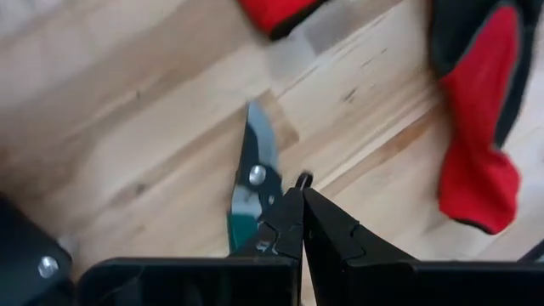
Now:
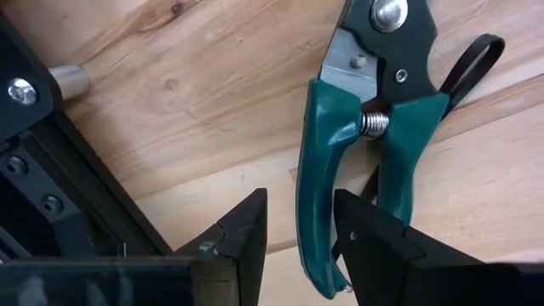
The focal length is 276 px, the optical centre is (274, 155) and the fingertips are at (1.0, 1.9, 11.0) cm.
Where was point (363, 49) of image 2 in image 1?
[251, 190]
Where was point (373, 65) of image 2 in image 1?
[256, 195]
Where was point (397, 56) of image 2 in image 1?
[265, 190]
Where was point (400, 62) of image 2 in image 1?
[269, 191]
